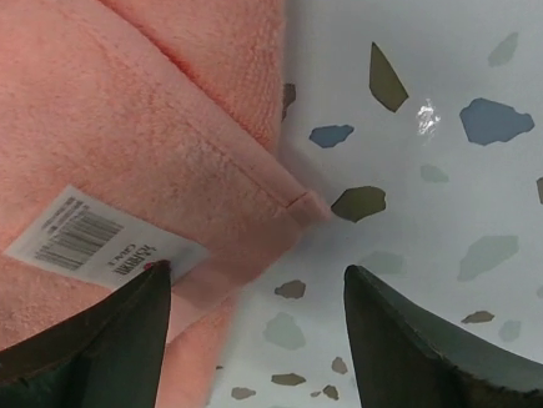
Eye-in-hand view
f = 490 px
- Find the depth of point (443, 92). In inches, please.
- I'd say 4.9 in.
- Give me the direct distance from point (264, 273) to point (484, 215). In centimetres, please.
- Somewhere around 7.2 cm.
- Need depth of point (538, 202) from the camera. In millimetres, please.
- I'd say 141 mm.
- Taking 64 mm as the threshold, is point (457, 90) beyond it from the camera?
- Yes.
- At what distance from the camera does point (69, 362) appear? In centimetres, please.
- I'd estimate 7.5 cm.
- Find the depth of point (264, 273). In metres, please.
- Around 0.167 m.
